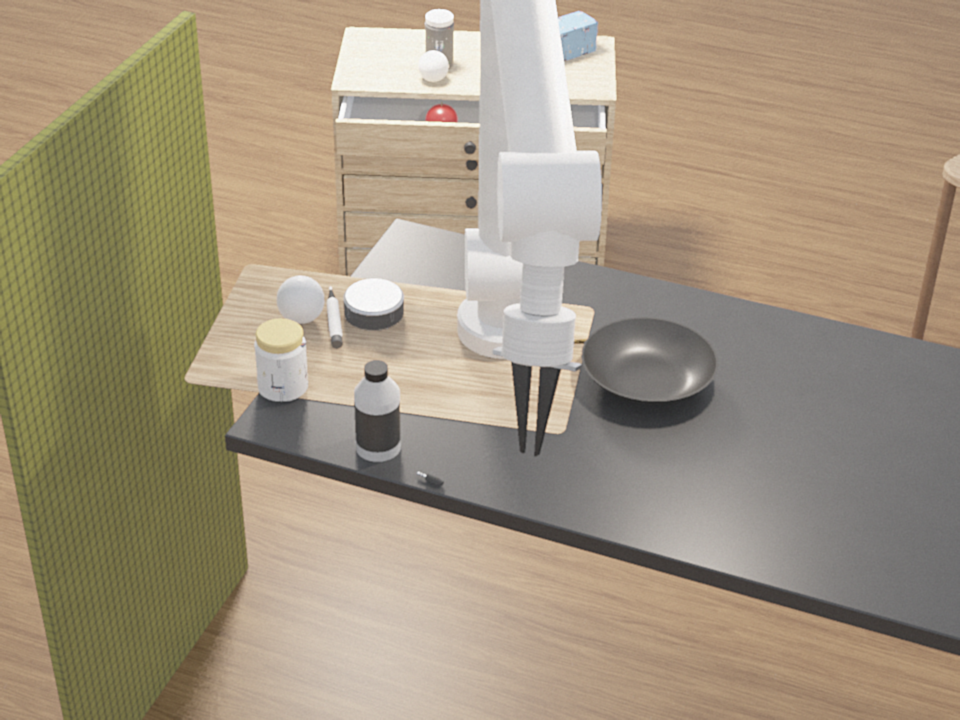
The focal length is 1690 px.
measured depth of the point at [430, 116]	3.7 metres
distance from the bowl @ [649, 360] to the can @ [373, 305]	0.4 metres
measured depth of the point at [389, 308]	2.4 metres
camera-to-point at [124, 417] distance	2.6 metres
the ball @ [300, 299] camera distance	2.3 metres
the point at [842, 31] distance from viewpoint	5.1 metres
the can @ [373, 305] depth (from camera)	2.4 metres
